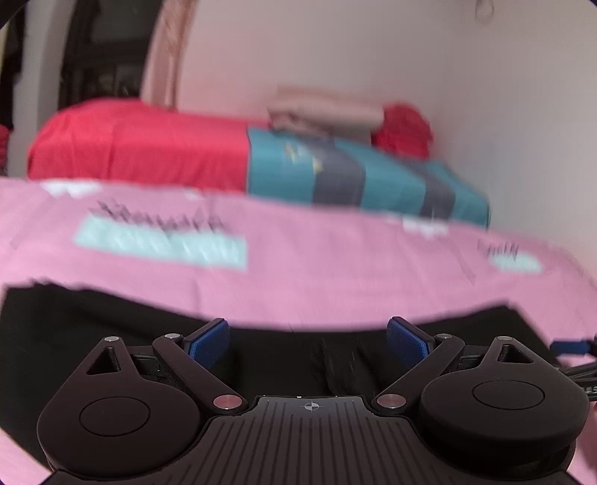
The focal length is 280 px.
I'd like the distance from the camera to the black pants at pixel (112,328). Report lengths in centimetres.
Estimated at 16.5 cm.
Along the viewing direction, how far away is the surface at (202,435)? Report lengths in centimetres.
It's 4.8 cm away.
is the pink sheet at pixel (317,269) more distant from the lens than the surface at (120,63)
no
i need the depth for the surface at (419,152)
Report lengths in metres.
Close to 1.302 m.
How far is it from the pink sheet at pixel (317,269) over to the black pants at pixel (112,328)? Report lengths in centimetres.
Around 20.9 cm.
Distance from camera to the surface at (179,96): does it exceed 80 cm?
yes
